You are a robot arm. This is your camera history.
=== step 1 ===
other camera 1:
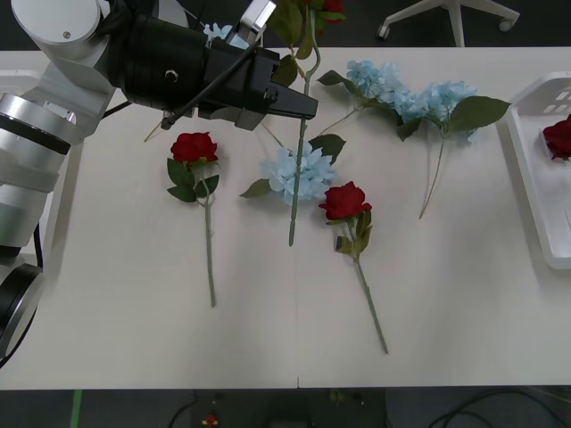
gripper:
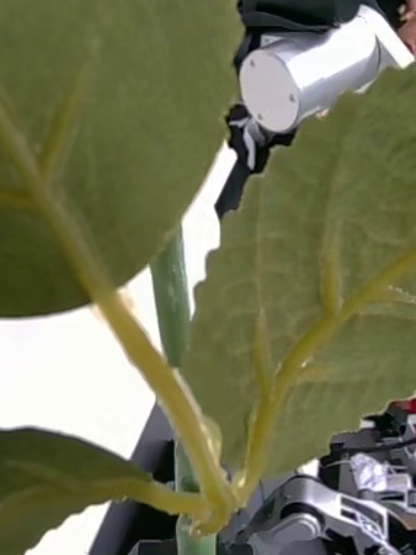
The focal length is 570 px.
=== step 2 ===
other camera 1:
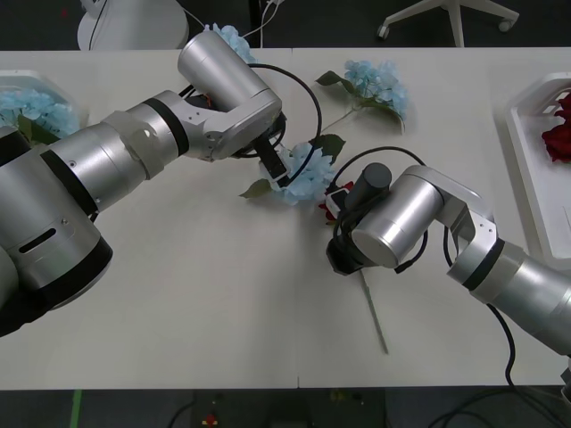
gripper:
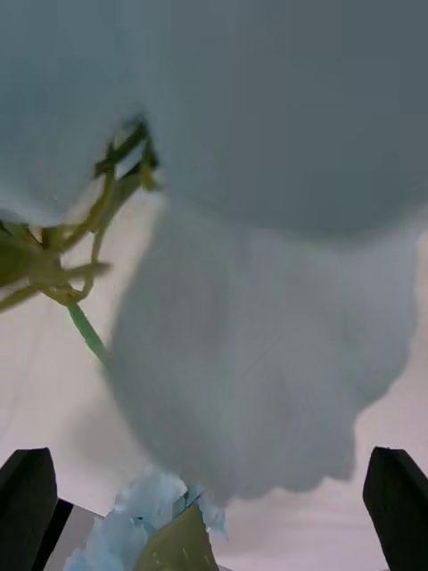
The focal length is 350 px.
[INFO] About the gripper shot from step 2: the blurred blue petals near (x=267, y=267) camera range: 14.3 cm
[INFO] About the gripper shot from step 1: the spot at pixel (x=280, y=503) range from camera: 183.2 cm
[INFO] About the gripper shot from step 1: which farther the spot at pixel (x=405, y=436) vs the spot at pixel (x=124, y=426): the spot at pixel (x=405, y=436)
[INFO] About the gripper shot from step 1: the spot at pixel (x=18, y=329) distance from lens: 51.8 cm
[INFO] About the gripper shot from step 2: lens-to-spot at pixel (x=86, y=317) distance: 17.8 cm
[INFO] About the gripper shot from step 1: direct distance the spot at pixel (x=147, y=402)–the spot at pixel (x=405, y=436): 151.0 cm
